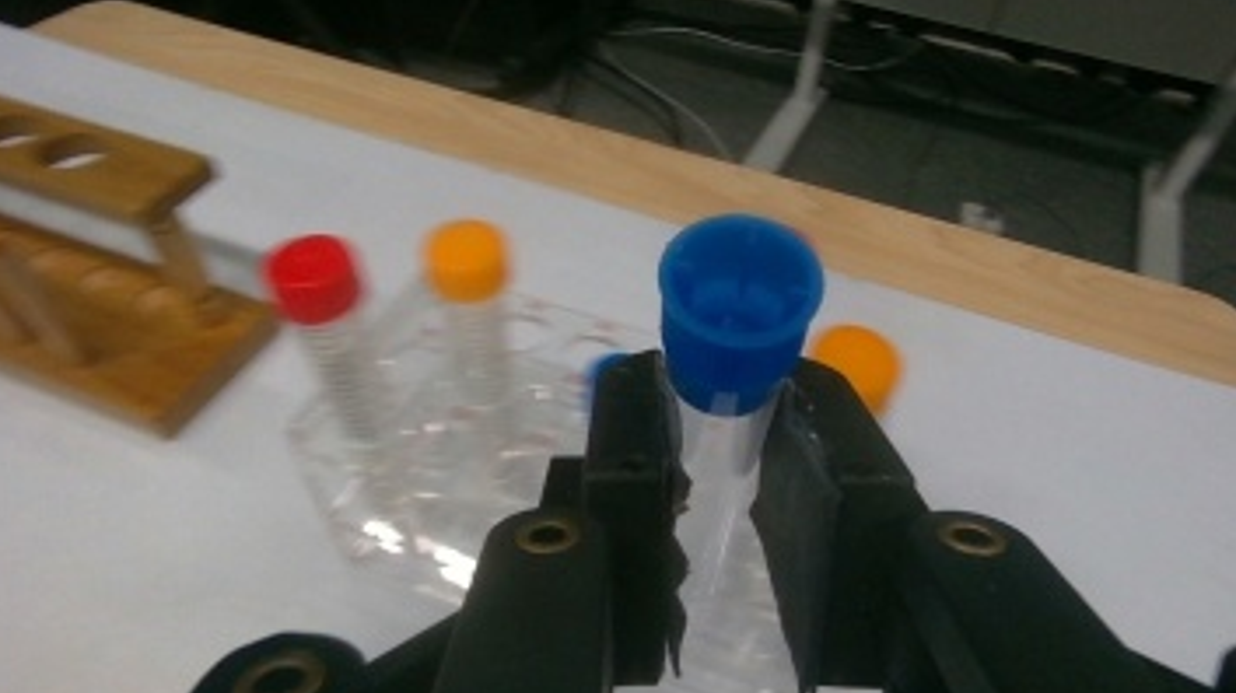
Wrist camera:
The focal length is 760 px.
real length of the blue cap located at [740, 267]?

~2 cm.

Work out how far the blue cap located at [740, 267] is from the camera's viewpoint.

~8 cm.

